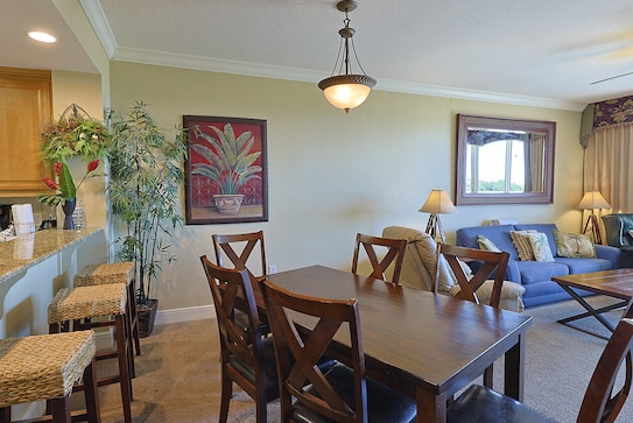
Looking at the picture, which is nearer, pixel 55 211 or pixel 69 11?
pixel 69 11

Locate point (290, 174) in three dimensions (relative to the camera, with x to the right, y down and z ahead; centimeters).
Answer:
(-29, -42, 382)

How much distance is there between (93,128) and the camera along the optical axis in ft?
8.45

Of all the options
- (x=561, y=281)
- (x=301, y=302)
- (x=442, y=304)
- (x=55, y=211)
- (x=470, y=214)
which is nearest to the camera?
(x=301, y=302)

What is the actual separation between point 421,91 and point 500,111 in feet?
4.51

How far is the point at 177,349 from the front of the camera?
113 inches

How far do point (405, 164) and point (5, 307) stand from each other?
4.01 metres

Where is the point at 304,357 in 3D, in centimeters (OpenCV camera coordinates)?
(-4, 52, 124)

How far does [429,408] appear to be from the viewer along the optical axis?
1106 millimetres

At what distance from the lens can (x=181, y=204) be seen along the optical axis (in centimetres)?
340

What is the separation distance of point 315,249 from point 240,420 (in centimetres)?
214

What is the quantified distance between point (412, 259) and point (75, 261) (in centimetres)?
300

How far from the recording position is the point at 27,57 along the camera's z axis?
7.74ft

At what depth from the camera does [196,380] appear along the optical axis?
2.43 m

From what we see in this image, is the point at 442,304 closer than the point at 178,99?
Yes

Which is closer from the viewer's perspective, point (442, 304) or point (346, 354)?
point (346, 354)

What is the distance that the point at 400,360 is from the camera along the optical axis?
1.23m

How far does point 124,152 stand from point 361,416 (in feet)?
9.31

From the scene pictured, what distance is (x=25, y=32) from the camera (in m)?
1.97

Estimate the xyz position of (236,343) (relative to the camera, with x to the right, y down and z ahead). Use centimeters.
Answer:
(-40, 65, 172)

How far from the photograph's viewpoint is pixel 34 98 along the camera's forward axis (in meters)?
2.63

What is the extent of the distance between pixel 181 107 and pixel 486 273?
297 cm

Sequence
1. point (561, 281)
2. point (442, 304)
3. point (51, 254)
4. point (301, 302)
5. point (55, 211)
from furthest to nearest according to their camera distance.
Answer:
1. point (561, 281)
2. point (55, 211)
3. point (442, 304)
4. point (51, 254)
5. point (301, 302)
